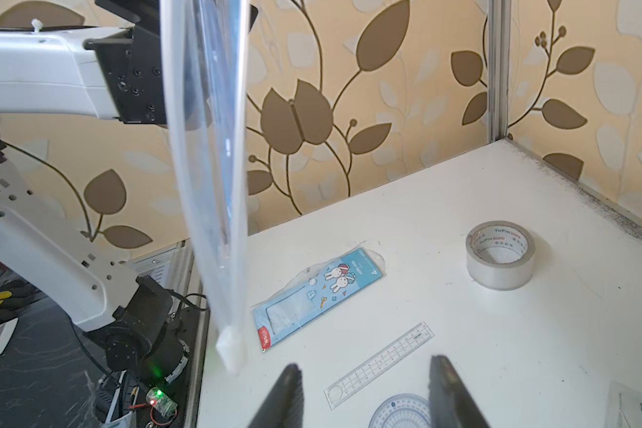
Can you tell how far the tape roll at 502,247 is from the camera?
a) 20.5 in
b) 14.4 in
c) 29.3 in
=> a)
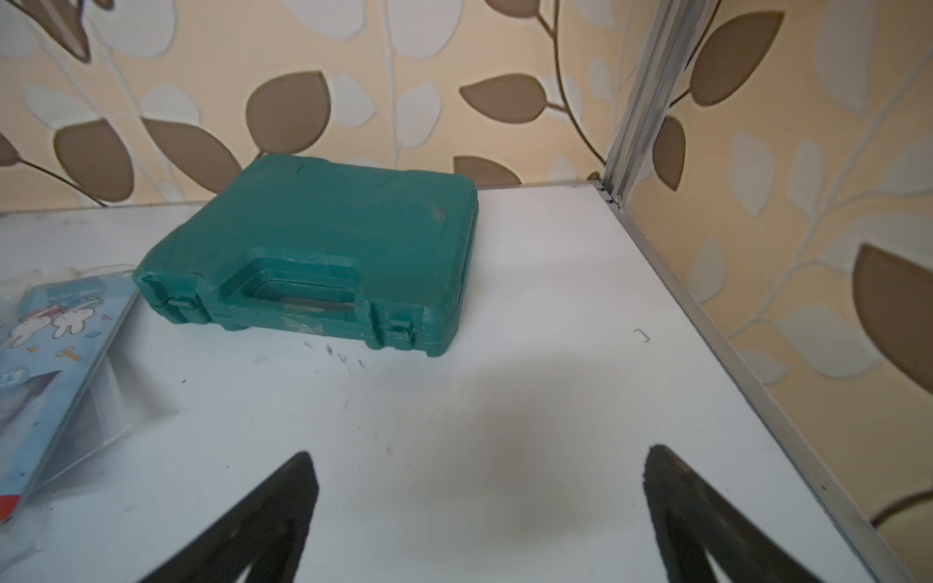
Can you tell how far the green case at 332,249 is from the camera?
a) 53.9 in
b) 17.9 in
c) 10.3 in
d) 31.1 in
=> c)
